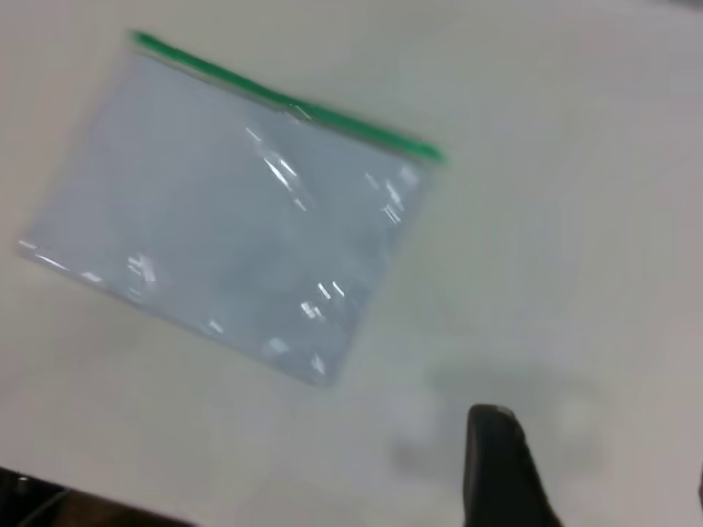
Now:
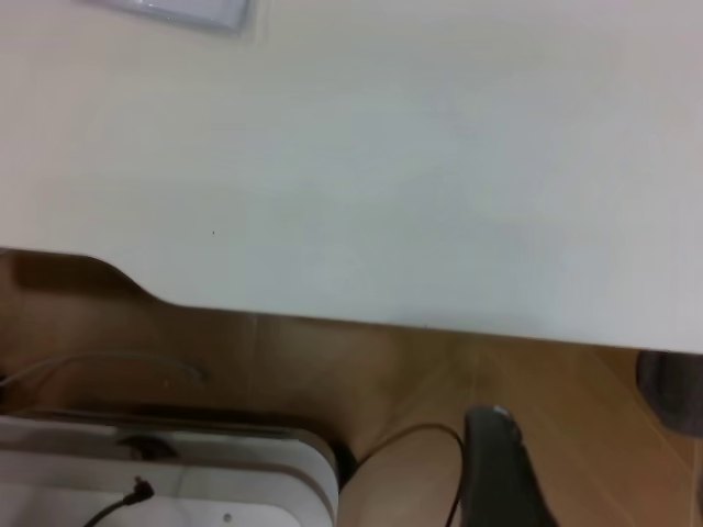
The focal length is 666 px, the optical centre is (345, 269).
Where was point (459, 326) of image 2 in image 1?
out of view
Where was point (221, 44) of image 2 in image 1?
[316, 389]
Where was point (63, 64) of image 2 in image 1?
[205, 385]
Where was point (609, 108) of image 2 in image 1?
[593, 490]
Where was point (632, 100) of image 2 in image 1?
[611, 487]
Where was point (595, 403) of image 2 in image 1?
out of view
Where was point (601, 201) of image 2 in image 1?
out of view
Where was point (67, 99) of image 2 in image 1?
[203, 410]
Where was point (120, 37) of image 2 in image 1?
[248, 373]
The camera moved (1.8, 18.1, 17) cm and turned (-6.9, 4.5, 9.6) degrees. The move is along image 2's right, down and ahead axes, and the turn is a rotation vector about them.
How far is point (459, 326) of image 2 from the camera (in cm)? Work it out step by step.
Same point in image 1: out of view, so can't triangulate
Depth ≈ 41.4 cm
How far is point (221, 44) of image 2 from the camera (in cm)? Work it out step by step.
Same point in image 1: (316, 389)
Lens distortion: small
Corrected for the turn = (316, 389) rotated by (6.9, -4.5, -9.6) degrees = (278, 316)
Disparity in y = 316 - 44 = 272 px
Pixels from centre = 316 - 269 = 47 px
Depth = (focal length × move down - pixels from centre × move ahead) / disparity = (666 × 18.1 - 47 × 17) / 272 = (12054.6 - 799) / 272 = 11255.6 / 272 = 41.4 cm
